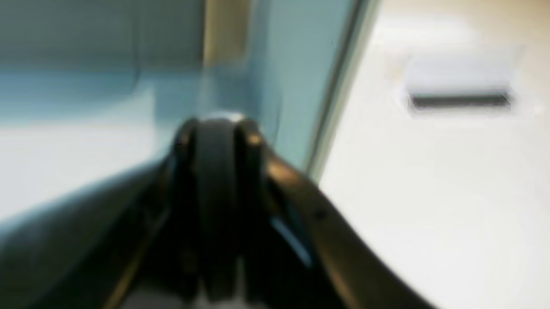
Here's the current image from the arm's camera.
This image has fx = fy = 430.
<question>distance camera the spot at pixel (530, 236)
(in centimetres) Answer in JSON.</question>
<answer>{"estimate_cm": 57.2}</answer>
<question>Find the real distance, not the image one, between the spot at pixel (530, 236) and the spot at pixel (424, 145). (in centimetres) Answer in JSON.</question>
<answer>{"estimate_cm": 18.1}</answer>
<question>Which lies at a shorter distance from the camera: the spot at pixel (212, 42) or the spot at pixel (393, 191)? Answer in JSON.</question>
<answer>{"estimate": "spot at pixel (393, 191)"}</answer>
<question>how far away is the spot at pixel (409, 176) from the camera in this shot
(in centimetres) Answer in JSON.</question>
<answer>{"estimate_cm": 61.0}</answer>
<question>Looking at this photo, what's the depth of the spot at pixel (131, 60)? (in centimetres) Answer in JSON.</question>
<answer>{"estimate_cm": 65.3}</answer>
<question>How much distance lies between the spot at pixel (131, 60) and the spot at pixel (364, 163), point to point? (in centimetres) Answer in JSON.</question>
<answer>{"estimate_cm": 38.0}</answer>
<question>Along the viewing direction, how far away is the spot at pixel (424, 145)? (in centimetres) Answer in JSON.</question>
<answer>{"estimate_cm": 66.7}</answer>
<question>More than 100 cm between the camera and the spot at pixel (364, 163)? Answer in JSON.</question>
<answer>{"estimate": false}</answer>
